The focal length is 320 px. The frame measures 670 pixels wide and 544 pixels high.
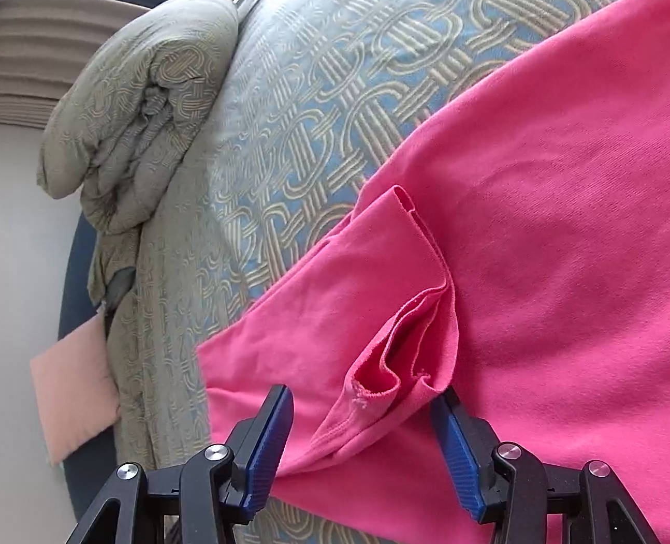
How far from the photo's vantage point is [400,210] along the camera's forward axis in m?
0.138

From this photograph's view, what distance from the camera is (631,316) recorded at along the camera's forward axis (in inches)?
2.82

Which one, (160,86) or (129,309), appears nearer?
(160,86)

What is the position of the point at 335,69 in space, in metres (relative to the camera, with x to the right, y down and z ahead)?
(-0.004, -0.181, 0.240)

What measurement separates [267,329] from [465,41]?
0.225 meters

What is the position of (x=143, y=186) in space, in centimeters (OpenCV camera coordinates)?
(-49.1, -22.9, 68.7)

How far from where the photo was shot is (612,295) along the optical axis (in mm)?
78

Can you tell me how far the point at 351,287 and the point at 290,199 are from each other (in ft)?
0.399

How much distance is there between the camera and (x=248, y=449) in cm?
7.9

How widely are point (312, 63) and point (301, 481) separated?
35.8 centimetres

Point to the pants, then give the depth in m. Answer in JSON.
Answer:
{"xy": [392, 357], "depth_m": 0.122}

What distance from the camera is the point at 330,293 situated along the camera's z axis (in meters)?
0.165

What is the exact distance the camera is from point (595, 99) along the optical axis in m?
0.085

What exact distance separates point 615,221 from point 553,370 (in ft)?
0.197

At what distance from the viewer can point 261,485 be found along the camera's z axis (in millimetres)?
72

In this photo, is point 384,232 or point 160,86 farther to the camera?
point 160,86

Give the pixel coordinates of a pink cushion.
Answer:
[71,383]

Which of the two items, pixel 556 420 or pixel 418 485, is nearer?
pixel 556 420

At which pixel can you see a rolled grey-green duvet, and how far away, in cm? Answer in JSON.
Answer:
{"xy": [143, 99], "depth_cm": 50.1}

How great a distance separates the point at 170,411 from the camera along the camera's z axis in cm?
46.1
